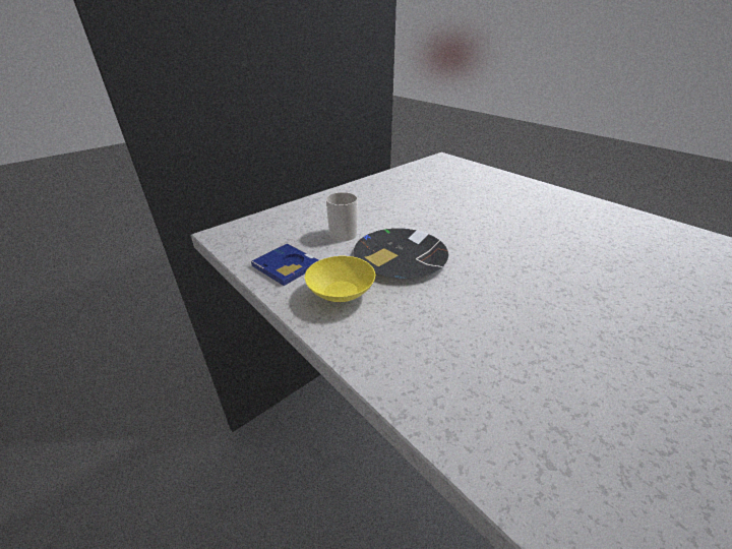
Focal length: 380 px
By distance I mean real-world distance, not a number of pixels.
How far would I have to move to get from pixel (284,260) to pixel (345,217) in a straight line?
123 mm
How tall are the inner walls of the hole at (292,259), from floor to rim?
5 mm
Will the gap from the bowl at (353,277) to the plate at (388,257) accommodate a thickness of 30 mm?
No
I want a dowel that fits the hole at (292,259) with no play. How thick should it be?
36 mm
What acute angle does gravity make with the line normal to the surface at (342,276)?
39°
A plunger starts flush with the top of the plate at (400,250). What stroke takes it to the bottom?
8 mm
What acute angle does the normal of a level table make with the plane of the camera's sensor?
35°
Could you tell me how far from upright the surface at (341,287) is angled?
90°
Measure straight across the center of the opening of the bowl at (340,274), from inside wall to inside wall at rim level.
94 mm
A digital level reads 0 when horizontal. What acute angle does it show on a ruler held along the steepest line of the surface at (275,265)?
0°
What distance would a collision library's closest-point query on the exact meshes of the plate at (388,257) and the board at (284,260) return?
55 mm
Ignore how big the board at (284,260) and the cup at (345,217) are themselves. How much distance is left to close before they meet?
70 mm
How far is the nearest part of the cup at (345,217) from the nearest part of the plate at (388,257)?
20 mm
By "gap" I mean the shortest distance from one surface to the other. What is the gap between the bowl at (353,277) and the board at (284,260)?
34 mm
